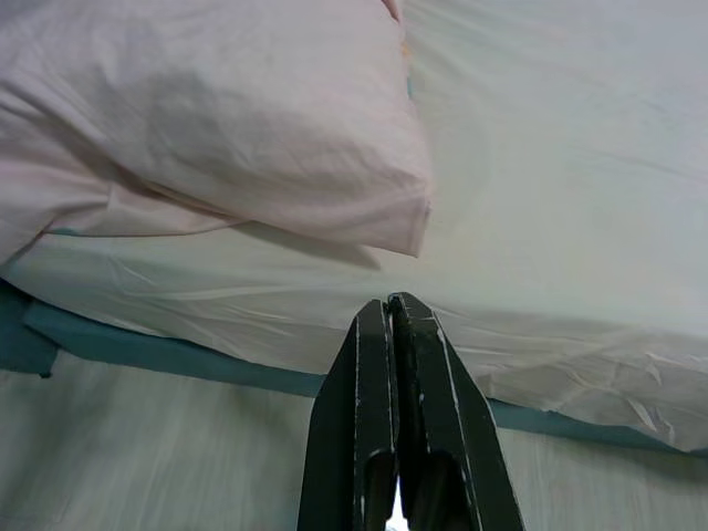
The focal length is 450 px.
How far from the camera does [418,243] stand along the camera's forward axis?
344mm

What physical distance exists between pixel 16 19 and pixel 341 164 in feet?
0.768

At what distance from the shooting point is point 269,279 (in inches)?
15.34

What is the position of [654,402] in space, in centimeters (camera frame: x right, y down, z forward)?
(33.8, 15.9, 50.2)

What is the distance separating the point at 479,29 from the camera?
1.769ft

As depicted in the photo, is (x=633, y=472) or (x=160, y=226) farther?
(x=633, y=472)

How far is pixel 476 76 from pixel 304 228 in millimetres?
292

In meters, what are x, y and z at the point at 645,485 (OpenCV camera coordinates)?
(0.534, 0.412, 0.816)

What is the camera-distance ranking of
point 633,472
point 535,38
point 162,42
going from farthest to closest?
point 633,472
point 535,38
point 162,42

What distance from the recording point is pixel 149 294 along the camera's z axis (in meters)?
0.413

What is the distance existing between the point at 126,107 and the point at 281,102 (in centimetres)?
10.6

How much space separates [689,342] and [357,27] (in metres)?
0.416

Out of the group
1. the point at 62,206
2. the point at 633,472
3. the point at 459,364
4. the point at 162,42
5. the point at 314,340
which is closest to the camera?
the point at 459,364

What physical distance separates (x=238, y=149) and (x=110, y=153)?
9.5 centimetres

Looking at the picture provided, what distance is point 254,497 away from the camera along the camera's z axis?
0.673 m

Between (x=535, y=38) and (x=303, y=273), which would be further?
(x=535, y=38)

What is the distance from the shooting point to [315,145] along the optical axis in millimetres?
307

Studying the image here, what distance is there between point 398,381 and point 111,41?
0.321 meters

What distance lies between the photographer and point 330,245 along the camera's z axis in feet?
1.271

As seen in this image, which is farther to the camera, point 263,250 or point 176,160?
point 263,250

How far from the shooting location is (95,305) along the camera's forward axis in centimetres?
46.8

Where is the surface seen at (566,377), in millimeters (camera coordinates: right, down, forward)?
(220, 120, 463)

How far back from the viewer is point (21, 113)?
0.296m
